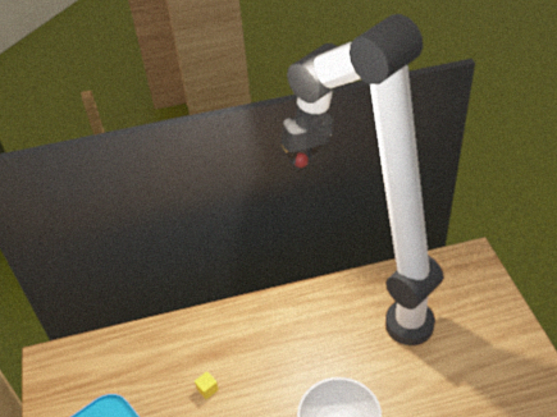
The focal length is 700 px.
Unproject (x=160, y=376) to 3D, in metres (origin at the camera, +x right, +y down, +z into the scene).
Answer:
(-0.247, 0.354, 1.465)

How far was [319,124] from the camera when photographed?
4.443ft

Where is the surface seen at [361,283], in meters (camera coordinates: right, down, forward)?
(0.192, 0.172, 1.604)

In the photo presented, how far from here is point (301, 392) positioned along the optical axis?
1418mm

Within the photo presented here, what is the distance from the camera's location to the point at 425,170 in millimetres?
1754

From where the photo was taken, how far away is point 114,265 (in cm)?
171.4

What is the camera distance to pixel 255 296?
5.243 ft

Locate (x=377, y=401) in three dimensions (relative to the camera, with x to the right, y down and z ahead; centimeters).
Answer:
(18.9, 36.9, 133.0)

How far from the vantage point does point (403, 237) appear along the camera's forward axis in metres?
1.29

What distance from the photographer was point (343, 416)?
1369 millimetres

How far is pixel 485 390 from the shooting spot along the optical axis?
4.566ft

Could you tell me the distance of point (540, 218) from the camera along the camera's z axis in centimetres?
277.3
